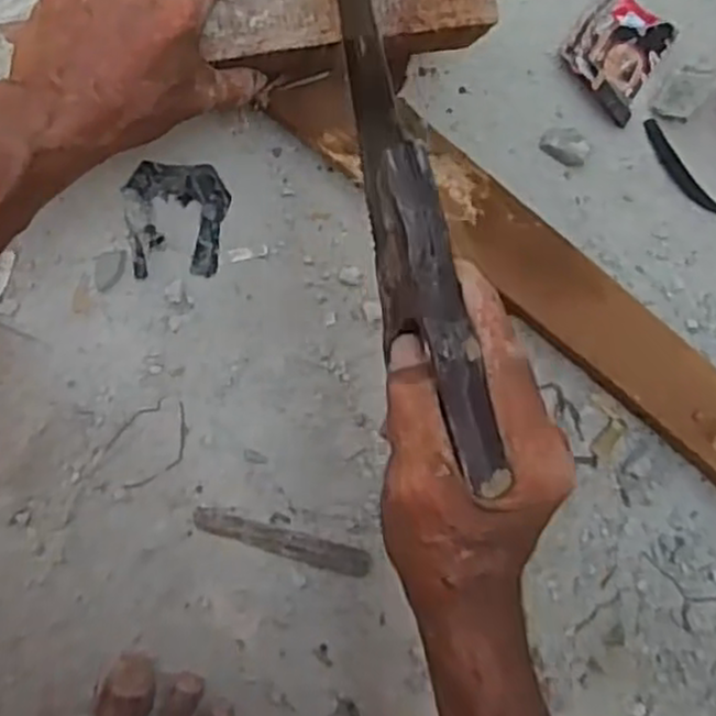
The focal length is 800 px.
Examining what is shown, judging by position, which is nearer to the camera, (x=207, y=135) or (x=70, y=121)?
(x=70, y=121)

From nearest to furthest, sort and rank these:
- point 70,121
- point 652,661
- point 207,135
point 70,121
point 207,135
point 652,661

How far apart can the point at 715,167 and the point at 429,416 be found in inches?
13.47

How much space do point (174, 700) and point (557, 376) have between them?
29.6 cm

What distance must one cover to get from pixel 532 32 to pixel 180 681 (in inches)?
17.88

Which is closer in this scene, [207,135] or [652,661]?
[207,135]

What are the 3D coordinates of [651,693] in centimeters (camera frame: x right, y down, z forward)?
(18.3, 19.9, 58.9)

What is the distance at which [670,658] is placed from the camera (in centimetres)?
58.9

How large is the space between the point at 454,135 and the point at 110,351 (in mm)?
254

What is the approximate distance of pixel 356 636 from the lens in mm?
537

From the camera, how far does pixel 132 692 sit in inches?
19.87

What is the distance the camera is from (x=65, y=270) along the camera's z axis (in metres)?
0.468

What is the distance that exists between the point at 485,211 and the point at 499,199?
0.037 ft

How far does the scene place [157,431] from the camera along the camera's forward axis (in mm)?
494

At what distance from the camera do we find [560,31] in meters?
0.514

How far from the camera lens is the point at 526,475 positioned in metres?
0.322

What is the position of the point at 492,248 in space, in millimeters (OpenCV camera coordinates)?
(79, -69, 479)

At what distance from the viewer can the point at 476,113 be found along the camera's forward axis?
20.06 inches

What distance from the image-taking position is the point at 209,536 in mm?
510

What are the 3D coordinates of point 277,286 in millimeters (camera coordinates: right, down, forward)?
(-50, -48, 497)

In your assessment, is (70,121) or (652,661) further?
(652,661)

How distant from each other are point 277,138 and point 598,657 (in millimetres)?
380

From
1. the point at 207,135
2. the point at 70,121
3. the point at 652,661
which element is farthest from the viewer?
the point at 652,661
